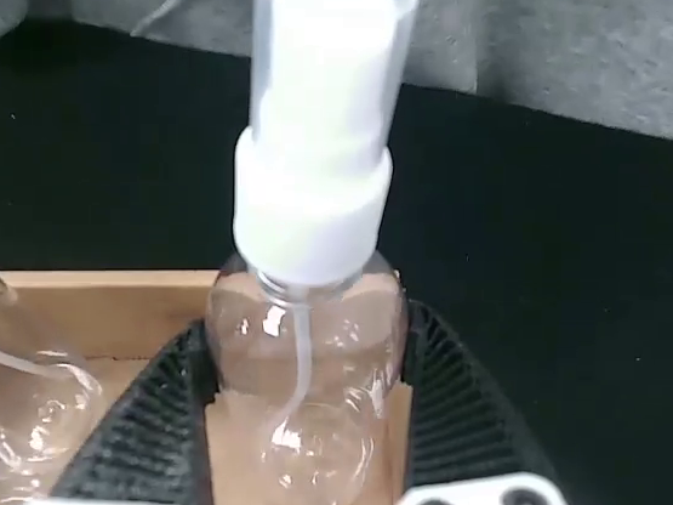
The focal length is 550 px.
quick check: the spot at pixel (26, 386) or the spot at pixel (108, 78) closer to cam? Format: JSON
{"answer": "spot at pixel (26, 386)"}
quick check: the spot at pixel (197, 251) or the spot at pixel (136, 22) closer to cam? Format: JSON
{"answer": "spot at pixel (197, 251)"}
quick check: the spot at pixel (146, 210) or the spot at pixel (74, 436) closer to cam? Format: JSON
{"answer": "spot at pixel (74, 436)"}
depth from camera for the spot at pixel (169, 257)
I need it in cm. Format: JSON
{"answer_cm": 23.5}
